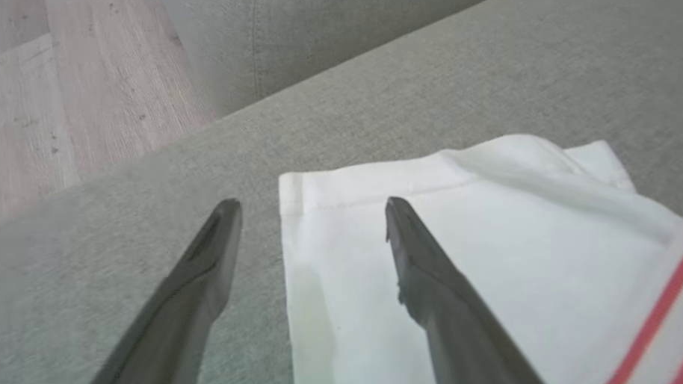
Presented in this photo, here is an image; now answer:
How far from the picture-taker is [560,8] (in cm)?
19.8

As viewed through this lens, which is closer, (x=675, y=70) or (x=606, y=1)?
(x=675, y=70)

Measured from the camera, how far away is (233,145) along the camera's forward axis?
0.537 feet

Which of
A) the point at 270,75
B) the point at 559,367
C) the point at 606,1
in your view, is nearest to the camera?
the point at 559,367

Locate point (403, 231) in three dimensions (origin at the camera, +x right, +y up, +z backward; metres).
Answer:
(0.014, -0.009, -0.088)

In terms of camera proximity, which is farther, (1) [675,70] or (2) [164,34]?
(2) [164,34]

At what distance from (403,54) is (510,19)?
0.062 metres

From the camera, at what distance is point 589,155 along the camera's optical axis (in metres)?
0.146

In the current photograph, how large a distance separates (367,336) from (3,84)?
2.986 ft

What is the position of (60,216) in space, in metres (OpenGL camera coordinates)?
(-0.125, -0.011, -0.151)

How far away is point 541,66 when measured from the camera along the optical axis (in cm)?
17.5

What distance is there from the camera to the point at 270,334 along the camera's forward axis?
0.120 metres

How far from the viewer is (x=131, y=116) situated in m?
0.617

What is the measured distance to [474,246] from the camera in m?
0.131

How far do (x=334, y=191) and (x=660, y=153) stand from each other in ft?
0.413

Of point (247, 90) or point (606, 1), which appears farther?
point (247, 90)

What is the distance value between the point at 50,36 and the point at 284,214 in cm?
89.6

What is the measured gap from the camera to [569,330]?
0.116 m

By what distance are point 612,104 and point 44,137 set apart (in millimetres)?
784

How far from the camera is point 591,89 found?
0.164m

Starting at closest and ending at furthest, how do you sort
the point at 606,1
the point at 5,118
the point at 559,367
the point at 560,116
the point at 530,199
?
1. the point at 559,367
2. the point at 530,199
3. the point at 560,116
4. the point at 606,1
5. the point at 5,118

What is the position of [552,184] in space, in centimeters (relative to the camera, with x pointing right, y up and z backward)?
(7.5, 0.3, -13.6)

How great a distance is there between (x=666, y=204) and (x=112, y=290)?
0.203m
